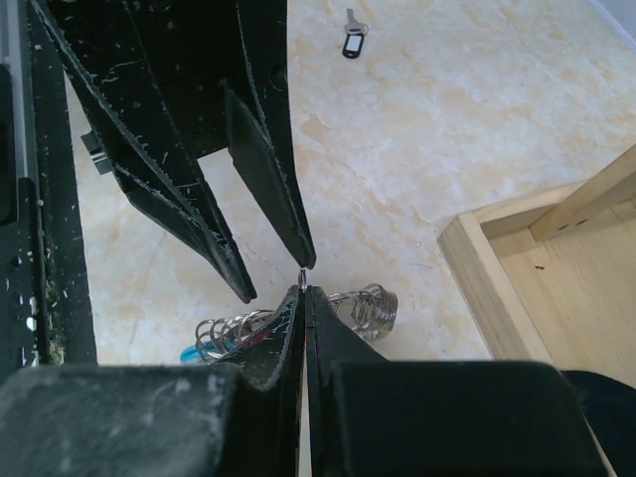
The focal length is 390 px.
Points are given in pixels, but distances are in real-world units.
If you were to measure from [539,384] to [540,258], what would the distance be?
1.261 feet

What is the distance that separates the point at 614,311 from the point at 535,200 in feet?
0.42

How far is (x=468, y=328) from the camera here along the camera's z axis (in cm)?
33.8

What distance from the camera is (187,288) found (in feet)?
1.09

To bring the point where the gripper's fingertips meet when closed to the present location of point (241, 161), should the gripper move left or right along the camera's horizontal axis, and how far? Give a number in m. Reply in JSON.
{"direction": "left", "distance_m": 0.032}

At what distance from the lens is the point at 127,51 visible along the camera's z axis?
0.11 metres

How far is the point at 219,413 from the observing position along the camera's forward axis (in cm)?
3.1

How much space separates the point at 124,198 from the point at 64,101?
5.98 inches

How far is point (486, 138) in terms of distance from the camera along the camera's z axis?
0.43 m

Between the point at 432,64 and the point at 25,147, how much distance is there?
18.06 inches

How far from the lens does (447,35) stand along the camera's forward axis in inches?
19.79

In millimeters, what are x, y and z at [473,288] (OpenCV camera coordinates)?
(132, 40, 330)

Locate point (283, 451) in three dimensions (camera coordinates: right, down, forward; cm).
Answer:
(-0.5, 3.4, 6.2)

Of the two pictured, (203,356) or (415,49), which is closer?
(203,356)

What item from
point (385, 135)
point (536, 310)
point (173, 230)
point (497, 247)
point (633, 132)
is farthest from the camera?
point (633, 132)

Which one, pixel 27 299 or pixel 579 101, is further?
pixel 579 101

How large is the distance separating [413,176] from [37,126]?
1.312ft

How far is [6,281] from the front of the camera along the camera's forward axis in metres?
0.32

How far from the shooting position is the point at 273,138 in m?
0.15

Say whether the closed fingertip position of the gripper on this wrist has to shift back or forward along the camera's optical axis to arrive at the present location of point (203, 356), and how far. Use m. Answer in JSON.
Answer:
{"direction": "forward", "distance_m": 0.157}

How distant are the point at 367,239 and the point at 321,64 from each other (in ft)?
0.77

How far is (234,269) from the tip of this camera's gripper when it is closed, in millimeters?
31

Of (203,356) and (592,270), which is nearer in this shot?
(203,356)

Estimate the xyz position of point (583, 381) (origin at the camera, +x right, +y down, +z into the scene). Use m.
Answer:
(0.215, 0.113, 0.311)

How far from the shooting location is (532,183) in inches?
16.18

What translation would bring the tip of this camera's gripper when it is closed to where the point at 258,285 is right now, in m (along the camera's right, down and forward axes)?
(-0.048, 0.018, 0.190)

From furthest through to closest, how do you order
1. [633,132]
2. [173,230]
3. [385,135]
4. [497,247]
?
[633,132]
[385,135]
[497,247]
[173,230]
